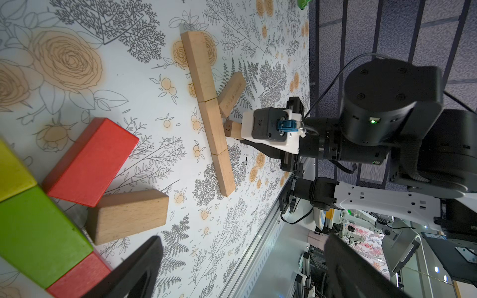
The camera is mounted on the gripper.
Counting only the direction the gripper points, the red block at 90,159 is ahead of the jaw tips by 4.3 cm.
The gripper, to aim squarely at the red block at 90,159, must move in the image up.
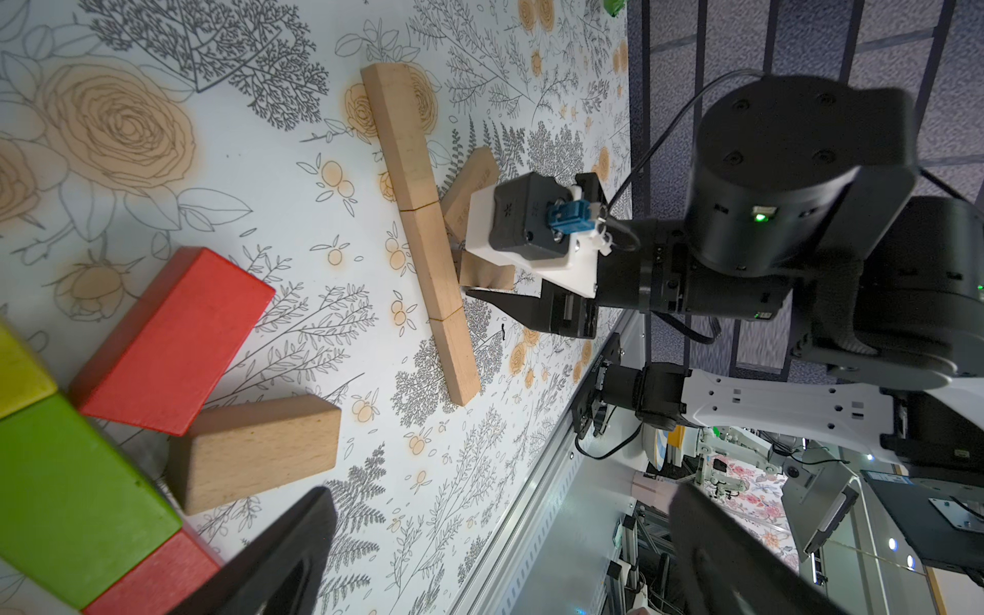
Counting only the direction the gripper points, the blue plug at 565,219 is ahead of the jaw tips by 9.0 cm.
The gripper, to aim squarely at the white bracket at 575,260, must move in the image up.
